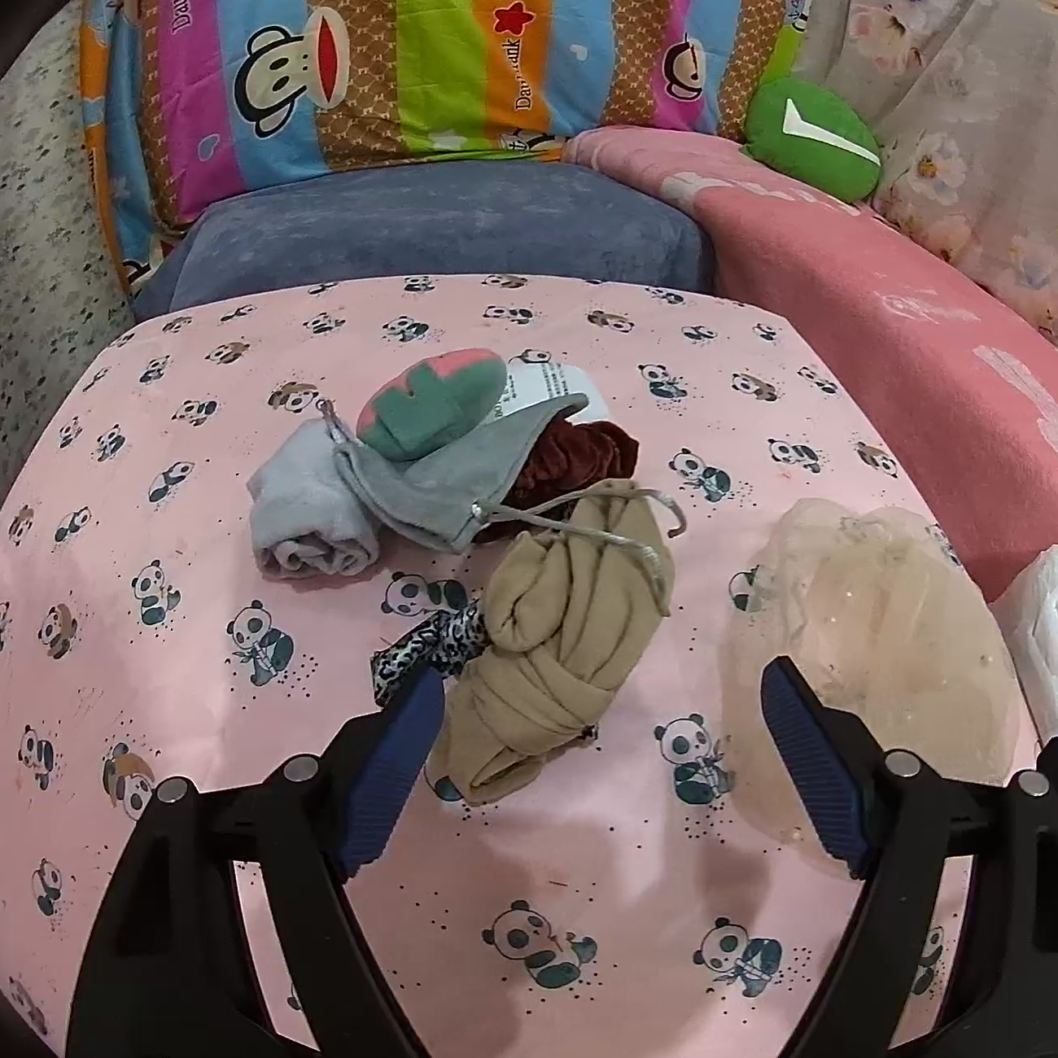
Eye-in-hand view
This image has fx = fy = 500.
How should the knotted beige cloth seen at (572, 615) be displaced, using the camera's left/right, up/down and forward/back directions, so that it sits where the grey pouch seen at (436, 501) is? 4.8 centimetres left, 3.4 centimetres up and 2.3 centimetres forward
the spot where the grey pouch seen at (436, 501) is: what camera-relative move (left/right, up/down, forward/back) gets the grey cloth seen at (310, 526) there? 5.1 centimetres right, 0.9 centimetres up and 0.3 centimetres forward
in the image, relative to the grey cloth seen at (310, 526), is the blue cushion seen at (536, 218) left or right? right
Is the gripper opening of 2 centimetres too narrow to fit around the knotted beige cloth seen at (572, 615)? yes
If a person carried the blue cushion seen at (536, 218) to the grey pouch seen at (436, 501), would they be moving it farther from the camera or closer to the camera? closer
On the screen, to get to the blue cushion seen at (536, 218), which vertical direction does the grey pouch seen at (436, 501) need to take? up
